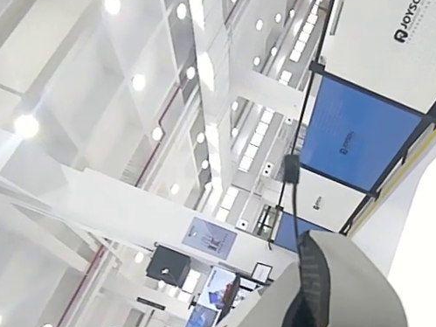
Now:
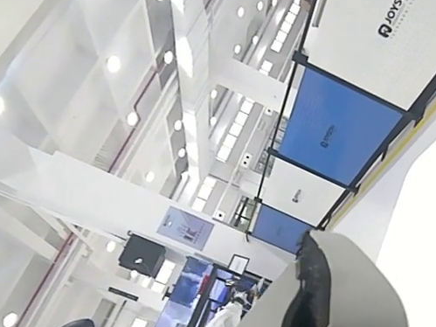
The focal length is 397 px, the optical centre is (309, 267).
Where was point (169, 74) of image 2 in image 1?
[191, 89]
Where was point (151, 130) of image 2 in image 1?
[175, 144]
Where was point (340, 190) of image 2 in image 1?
[361, 195]
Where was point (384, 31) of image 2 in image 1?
[399, 36]
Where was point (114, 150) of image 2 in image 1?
[140, 165]
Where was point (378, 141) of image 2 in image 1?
[398, 145]
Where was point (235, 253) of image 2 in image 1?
[258, 261]
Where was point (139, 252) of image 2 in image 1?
[165, 262]
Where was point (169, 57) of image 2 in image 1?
[191, 72]
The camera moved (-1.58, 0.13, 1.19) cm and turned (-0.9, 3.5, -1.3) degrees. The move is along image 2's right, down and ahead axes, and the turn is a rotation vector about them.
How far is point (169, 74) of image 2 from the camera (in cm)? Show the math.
Same point in image 1: (191, 89)
Lens distortion: small
With the camera's turn undone = (191, 89) rotated by (0.9, -3.5, 1.3) degrees = (167, 75)
Parallax in x = 167 - 169 = -2 px, too small to triangulate
Estimated depth ≈ 681.5 cm
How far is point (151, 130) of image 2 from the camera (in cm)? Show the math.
Same point in image 1: (175, 144)
Lens distortion: small
With the camera's turn undone = (175, 144) rotated by (0.9, -3.5, 1.3) degrees = (150, 131)
Parallax in x = 150 - 151 = -1 px, too small to triangulate
Estimated depth ≈ 671.9 cm
